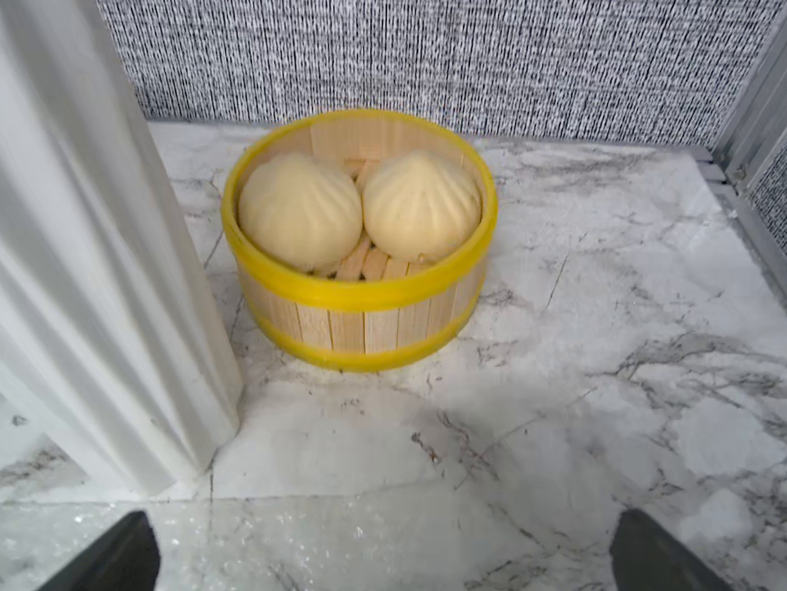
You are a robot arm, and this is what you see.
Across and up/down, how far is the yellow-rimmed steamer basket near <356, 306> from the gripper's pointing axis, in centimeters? left by 1.6 cm, then down by 2.4 cm
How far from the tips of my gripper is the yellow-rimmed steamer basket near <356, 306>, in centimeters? about 13.6 cm
